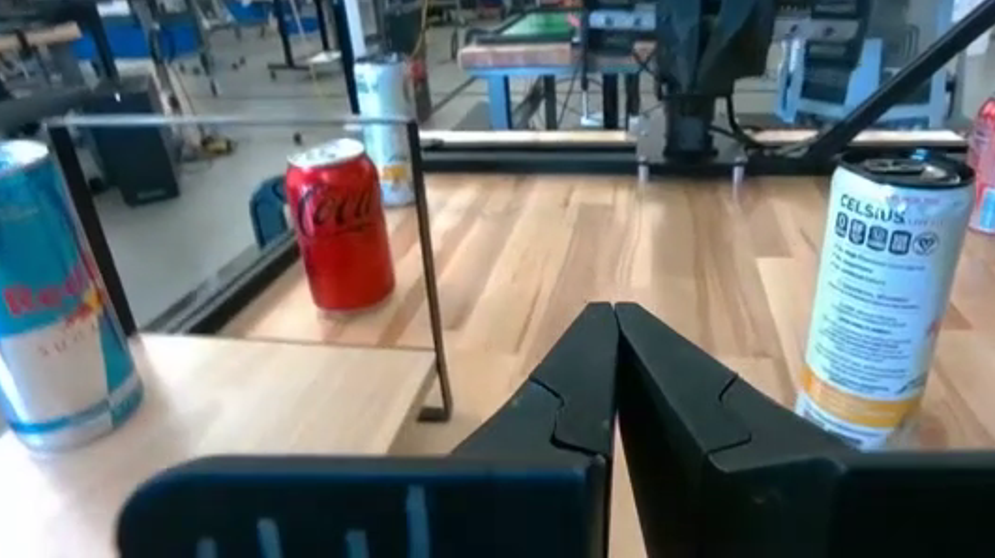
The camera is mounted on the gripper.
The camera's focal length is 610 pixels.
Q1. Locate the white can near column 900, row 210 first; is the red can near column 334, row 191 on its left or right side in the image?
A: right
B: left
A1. B: left

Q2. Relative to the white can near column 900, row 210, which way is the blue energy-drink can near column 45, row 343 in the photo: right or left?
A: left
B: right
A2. A: left

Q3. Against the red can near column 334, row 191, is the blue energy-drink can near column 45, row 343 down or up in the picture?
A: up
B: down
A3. B: down

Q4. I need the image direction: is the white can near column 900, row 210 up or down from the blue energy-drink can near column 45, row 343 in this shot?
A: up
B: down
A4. A: up

